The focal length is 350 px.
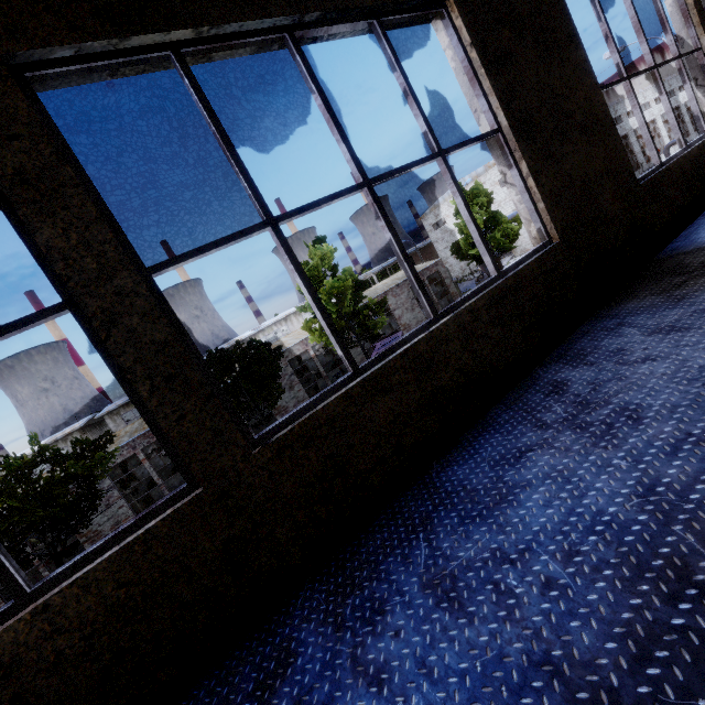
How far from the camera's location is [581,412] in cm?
248

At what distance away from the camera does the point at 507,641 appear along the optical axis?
4.61ft

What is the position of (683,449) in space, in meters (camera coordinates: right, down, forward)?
(1.68, 0.49, 1.79)

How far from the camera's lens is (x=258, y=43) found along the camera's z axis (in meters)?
2.69

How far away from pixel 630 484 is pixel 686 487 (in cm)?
21

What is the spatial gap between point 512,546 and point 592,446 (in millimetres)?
835

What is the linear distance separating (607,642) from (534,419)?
5.30 feet

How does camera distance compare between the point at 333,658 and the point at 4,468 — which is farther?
the point at 4,468

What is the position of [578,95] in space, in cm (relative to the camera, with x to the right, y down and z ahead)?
(270, -307, 420)

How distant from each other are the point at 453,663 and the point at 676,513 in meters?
1.14

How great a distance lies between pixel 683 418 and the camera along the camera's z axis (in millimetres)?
1971

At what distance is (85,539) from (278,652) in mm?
23386

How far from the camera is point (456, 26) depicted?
353cm

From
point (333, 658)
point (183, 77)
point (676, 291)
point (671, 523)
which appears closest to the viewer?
point (671, 523)

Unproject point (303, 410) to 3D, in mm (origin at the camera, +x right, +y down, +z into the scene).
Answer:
(-350, 413, 2520)

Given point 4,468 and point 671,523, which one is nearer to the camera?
point 671,523

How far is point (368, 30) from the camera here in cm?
330

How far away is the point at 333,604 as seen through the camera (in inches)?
80.5

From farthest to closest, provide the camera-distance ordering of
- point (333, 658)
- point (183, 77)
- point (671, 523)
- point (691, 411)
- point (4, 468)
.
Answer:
point (4, 468) → point (183, 77) → point (691, 411) → point (333, 658) → point (671, 523)

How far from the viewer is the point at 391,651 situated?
161cm

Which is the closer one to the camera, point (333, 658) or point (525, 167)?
point (333, 658)

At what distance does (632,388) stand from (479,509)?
139 centimetres

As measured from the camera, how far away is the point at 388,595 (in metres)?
1.90
